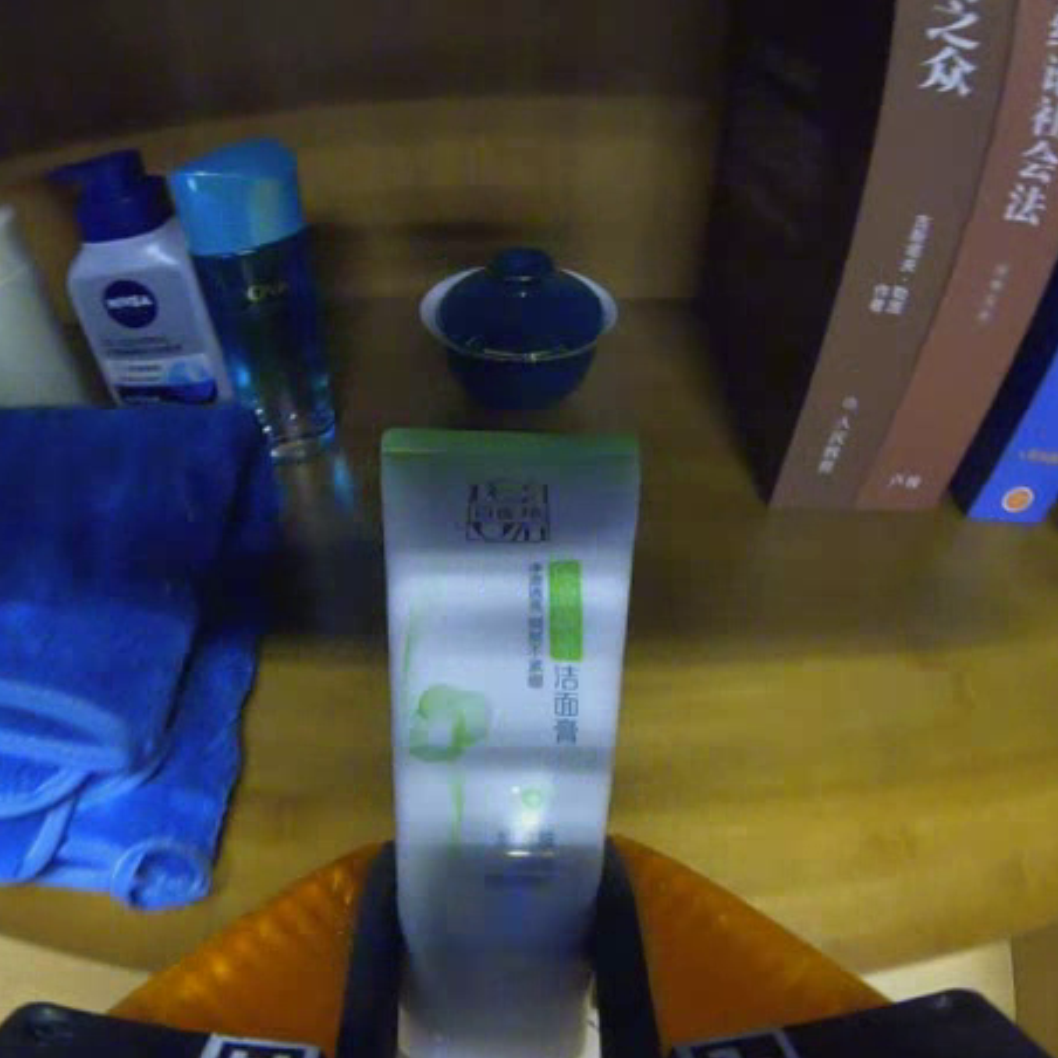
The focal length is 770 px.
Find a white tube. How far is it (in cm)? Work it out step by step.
Pixel: (511, 506)
Endpoints: (394, 751), (612, 751)
Span in pixels = 612 - 394 = 218 px
Real span ≈ 3.3 cm
Distance from the camera = focal length · real span / span in pixels = 770 · 3.3 / 218 = 11.7 cm
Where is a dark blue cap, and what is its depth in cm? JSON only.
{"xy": [125, 207], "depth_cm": 22.9}
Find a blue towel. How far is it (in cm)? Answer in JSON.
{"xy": [1, 553], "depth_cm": 18.0}
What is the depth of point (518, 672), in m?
0.110
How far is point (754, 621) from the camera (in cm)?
23.4
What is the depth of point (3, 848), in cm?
15.3
